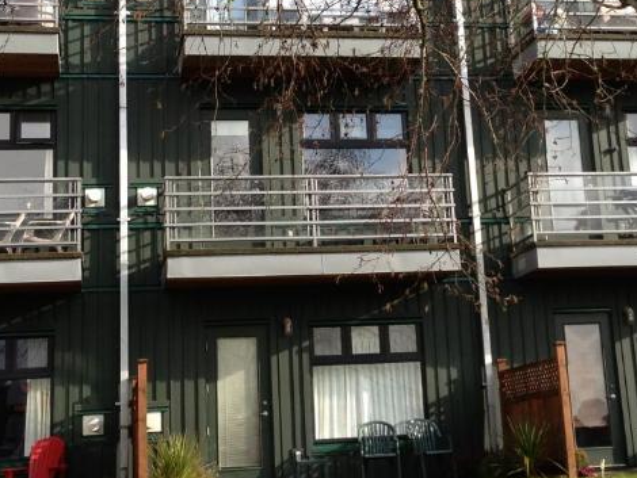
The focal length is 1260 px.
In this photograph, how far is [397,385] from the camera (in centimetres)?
1736

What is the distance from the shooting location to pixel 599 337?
17.8 meters

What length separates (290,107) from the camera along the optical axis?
8.74m

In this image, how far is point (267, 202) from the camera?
1713 centimetres

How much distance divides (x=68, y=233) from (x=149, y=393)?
233 cm

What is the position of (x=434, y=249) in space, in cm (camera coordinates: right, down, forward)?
(150, 14, 1628)

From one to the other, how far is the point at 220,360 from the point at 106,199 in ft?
8.65

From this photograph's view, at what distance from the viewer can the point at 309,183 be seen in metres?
17.1

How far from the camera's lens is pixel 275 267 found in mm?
16244

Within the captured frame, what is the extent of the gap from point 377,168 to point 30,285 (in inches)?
197

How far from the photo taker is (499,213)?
17.8 metres

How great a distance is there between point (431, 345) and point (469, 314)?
700mm

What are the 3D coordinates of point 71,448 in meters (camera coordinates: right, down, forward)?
(-3.13, 2.65, 16.42)

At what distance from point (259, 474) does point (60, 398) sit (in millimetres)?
2757

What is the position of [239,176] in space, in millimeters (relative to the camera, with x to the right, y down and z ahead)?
(-1047, -828, 16710)

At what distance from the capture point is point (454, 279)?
655 inches

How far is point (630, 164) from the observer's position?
18.3 meters

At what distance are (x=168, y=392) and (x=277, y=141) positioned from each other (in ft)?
12.0
